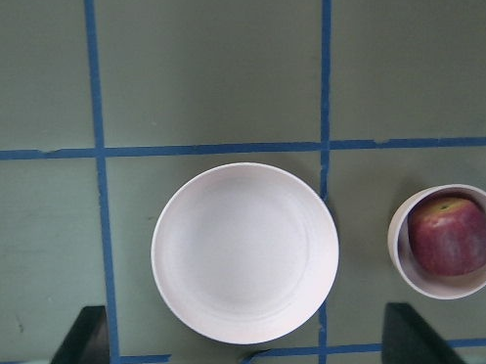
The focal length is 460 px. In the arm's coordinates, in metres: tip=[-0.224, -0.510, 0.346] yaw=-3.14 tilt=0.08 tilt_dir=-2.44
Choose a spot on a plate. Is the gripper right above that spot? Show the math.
Plate: at (244, 254)
Where the gripper would land: (210, 194)
Gap right in the picture ~ 0.037 m
Gap up in the picture ~ -0.069 m
Picture right, in the arm's axes = (cos(yaw), sin(yaw)) = (cos(-3.14), sin(-3.14)) = (-1.000, -0.002)
Picture up, in the arm's axes = (-sin(yaw), cos(yaw)) = (0.002, -1.000)
Move = gap right * picture right + gap up * picture up = 0.037 * (-1.000, -0.002) + (-0.069) * (0.002, -1.000) = (-0.037, 0.069) m
Goal = tip + move = (-0.224, -0.510) + (-0.037, 0.069) = (-0.261, -0.441) m
Distance to move = sqrt((-0.037)**2 + 0.069**2) = 0.078 m
Lined up (within 0.02 m)? 0.078 >= 0.02, so no
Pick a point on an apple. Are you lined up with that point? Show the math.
Apple: at (450, 236)
Where the gripper would land: (210, 194)
Gap right in the picture ~ 0.233 m
Gap up in the picture ~ -0.039 m
Picture right, in the arm's axes = (cos(yaw), sin(yaw)) = (cos(-3.14), sin(-3.14)) = (-1.000, -0.002)
Picture up, in the arm's axes = (-sin(yaw), cos(yaw)) = (0.002, -1.000)
Move = gap right * picture right + gap up * picture up = 0.233 * (-1.000, -0.002) + (-0.039) * (0.002, -1.000) = (-0.233, 0.039) m
Goal = tip + move = (-0.224, -0.510) + (-0.233, 0.039) = (-0.457, -0.471) m
Distance to move = sqrt((-0.233)**2 + 0.039**2) = 0.236 m
Lined up (within 0.02 m)? 0.236 >= 0.02, so no
